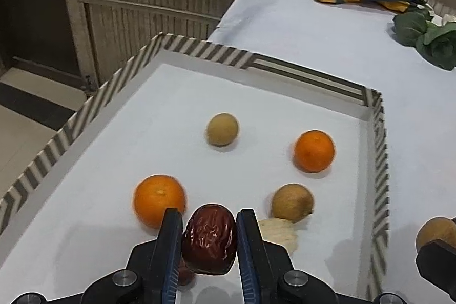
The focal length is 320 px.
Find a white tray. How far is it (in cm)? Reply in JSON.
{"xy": [108, 96], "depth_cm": 25.0}
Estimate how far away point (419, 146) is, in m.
0.265
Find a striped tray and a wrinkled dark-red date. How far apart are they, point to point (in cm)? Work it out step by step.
Striped tray: pixel (378, 168), depth ~ 21.2 cm
Wrinkled dark-red date: pixel (209, 246), depth ~ 10.8 cm
Gap across the image ~ 12.9 cm
Depth gap = 21.2 - 10.8 = 10.4 cm
Total distance = sqrt(gap across the image**2 + depth gap**2) = sqrt(12.9**2 + 10.4**2) = 16.6 cm
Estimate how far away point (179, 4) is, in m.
0.883
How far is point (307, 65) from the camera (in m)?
0.343
